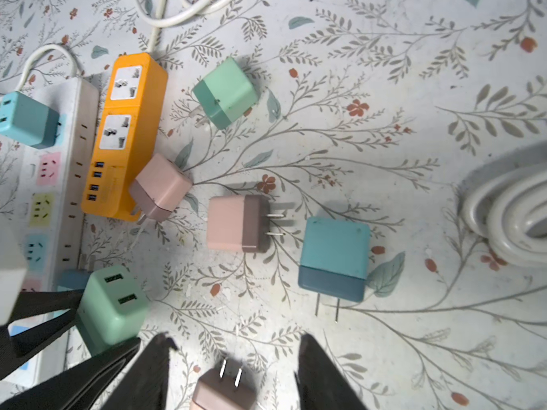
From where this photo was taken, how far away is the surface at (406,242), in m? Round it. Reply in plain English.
In this image, the depth of the surface at (406,242) is roughly 0.20 metres.
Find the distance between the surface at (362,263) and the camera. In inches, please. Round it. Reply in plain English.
The surface at (362,263) sits 7 inches from the camera.
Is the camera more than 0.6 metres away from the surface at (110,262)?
no
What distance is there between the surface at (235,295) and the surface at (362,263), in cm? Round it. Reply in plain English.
The actual distance between the surface at (235,295) and the surface at (362,263) is close to 10 centimetres.
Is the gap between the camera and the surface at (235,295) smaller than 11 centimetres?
no
